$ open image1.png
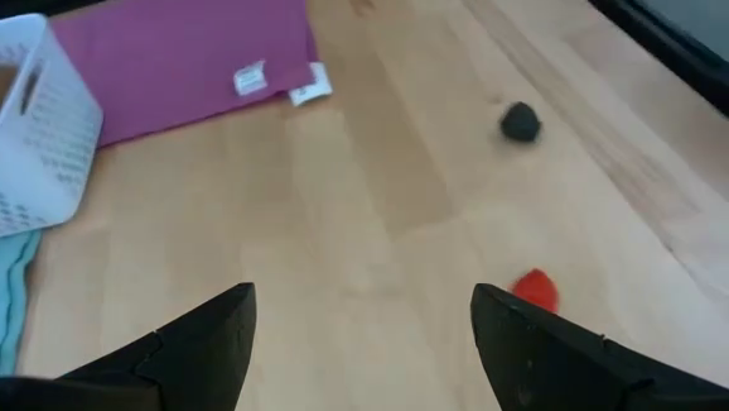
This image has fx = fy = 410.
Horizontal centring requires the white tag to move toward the right.
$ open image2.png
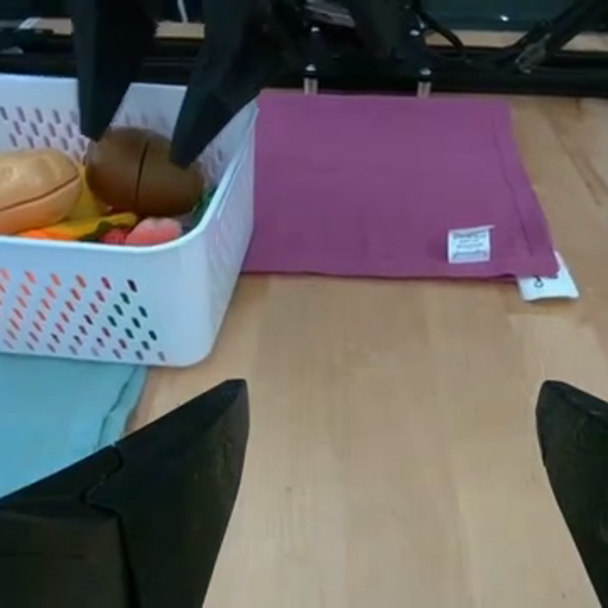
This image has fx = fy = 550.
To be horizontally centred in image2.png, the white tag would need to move left.
